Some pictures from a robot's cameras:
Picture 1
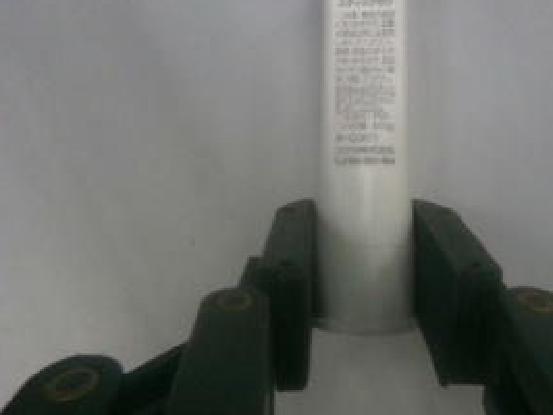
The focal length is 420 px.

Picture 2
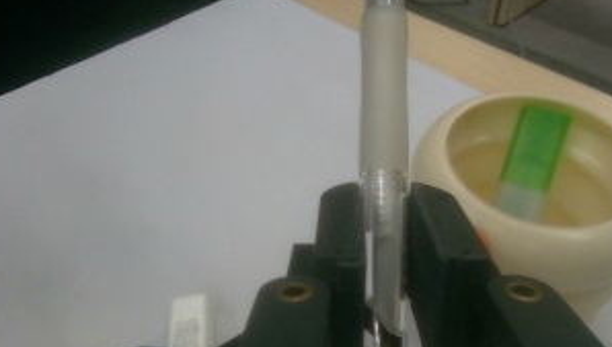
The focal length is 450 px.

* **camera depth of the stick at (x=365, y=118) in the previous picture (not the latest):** 7.8 cm
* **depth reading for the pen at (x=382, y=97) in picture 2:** 8.9 cm
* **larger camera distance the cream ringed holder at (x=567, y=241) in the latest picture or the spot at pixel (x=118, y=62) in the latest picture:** the spot at pixel (x=118, y=62) in the latest picture
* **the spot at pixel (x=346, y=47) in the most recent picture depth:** 42.8 cm
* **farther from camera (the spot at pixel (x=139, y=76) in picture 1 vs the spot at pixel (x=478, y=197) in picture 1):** the spot at pixel (x=139, y=76) in picture 1
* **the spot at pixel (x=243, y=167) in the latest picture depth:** 33.0 cm
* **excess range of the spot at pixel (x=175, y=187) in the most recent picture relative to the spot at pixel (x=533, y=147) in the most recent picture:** 12.3 cm
